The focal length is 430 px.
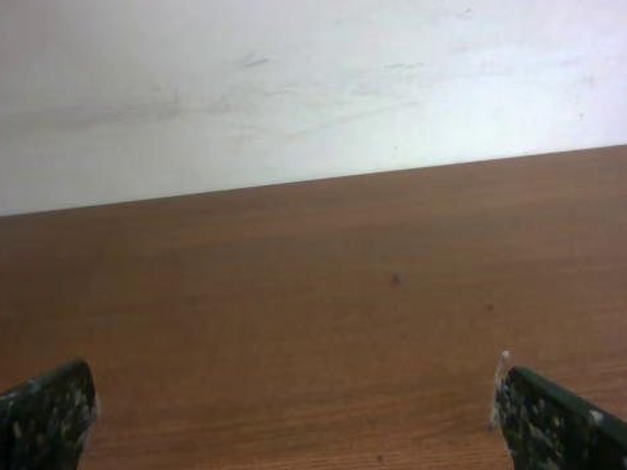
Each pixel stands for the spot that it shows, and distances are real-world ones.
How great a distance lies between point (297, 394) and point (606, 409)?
0.656 ft

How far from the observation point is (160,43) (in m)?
0.53

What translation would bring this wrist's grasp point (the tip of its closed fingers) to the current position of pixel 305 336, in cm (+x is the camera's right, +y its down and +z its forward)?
(-0.5, 5.0, 25.6)

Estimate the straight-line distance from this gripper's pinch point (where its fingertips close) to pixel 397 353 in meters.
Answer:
0.25

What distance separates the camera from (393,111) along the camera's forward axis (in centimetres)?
58.8

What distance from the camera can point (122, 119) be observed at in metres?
0.57

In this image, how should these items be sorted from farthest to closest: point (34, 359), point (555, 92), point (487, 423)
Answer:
point (555, 92) > point (34, 359) > point (487, 423)

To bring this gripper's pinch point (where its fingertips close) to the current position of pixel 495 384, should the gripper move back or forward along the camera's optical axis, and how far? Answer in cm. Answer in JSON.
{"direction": "forward", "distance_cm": 19.7}

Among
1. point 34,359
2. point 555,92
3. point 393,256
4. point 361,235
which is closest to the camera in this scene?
point 34,359

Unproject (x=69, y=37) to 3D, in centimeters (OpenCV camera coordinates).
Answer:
(-30.5, -24.7, 52.1)

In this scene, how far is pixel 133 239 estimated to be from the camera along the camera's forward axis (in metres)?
0.53

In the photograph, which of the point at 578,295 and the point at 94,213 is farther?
the point at 94,213

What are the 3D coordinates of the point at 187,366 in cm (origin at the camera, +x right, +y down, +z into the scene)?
(-10.1, 10.5, 33.5)

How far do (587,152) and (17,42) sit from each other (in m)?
0.78

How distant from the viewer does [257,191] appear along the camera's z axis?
0.62 m

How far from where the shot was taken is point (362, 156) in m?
0.62

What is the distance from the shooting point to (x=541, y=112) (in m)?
0.60

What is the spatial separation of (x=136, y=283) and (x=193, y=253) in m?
0.07

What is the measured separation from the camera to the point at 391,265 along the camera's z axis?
42.6cm

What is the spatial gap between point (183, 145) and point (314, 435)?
453 millimetres

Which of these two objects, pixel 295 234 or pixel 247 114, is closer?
pixel 295 234

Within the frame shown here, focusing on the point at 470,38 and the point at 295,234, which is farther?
the point at 470,38

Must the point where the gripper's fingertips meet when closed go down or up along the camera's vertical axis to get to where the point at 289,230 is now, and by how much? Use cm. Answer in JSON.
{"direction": "up", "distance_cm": 3.9}

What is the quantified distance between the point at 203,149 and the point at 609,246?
0.50 meters

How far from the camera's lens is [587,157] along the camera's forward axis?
1.979 ft

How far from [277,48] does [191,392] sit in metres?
0.42

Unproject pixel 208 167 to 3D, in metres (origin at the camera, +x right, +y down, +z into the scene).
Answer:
(-0.154, -0.098, 0.616)
